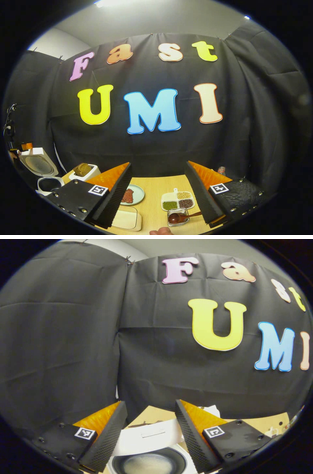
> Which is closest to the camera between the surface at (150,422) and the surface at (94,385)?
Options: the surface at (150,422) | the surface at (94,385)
the surface at (150,422)
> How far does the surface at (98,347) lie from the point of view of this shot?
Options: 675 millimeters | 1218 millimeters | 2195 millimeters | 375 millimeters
675 millimeters
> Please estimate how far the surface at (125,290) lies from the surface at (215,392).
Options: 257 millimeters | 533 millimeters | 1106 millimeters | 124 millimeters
1106 millimeters
